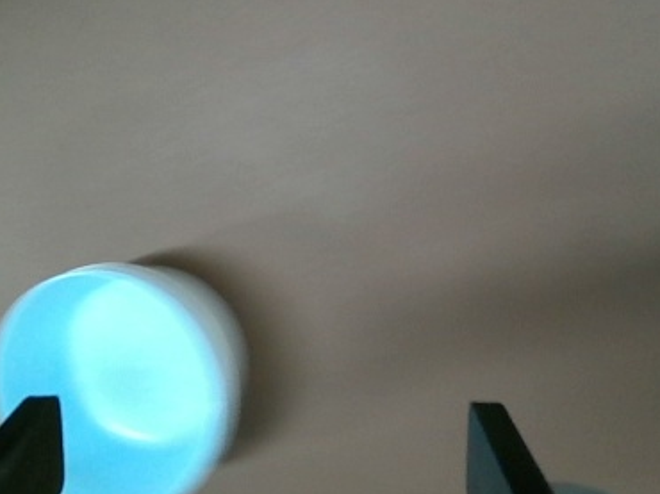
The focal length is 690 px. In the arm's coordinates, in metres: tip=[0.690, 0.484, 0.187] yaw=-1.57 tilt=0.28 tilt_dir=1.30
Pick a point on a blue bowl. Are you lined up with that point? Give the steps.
Blue bowl: pixel (106, 393)
Going straight down, the gripper lands at: (394, 264)
Gap right in the image ≈ -0.153 m
Gap up in the image ≈ -0.071 m
Image right, in the arm's axes = (cos(yaw), sin(yaw)) = (cos(-1.57), sin(-1.57)) = (0.001, -1.000)
Image up, in the arm's axes = (-sin(yaw), cos(yaw)) = (1.000, 0.001)
Move = gap right · image right + gap up · image up = -0.153 · (0.001, -1.000) + (-0.071) · (1.000, 0.001) = (-0.071, 0.153) m
Target = tip + move = (0.690, 0.484) + (-0.071, 0.153) = (0.619, 0.637) m
Length of the move = √((-0.071)² + 0.153²) = 0.169 m
Lined up (within 0.02 m)? 0.169 ≥ 0.02, so no
